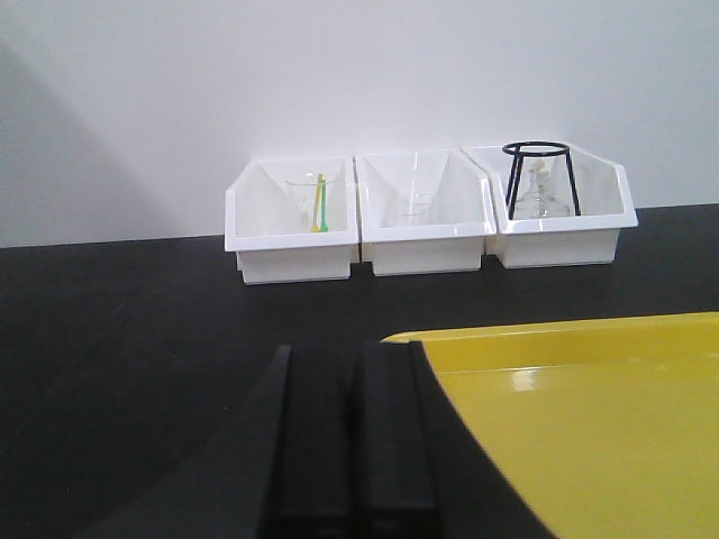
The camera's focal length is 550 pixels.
How far from the camera would you say the spot at pixel (174, 140) is? Give it in metres. Roughly is fine.
Answer:
0.83 metres
How far off is the tray at pixel (584, 405) from whoever took this picture? Give it in metres. Roughly is fine.
Answer:
0.42 metres
which is deeper the spot at pixel (551, 134) or the spot at pixel (471, 184)
Answer:
the spot at pixel (551, 134)
How far back from the lens is the spot at pixel (67, 55)? Give it in metres. Roughly is fine.
Answer:
0.78 metres
Out of the spot at pixel (128, 328) and the spot at pixel (381, 21), which one is the farther away?
Answer:
the spot at pixel (381, 21)
If I'm looking through this camera, how far away is the spot at pixel (198, 135)? Give it in metres. Roughly is fine.
Answer:
0.82 metres
